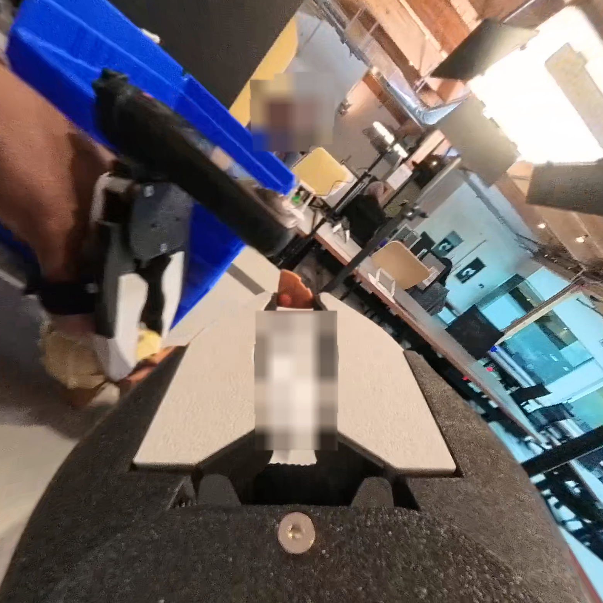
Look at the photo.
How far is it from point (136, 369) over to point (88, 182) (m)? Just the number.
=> 0.131
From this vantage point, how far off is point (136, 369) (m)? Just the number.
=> 0.232
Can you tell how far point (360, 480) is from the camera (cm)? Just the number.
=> 6.8
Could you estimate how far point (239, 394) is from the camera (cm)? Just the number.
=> 7.8
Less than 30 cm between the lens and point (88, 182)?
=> yes
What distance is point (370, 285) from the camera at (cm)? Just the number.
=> 189.4
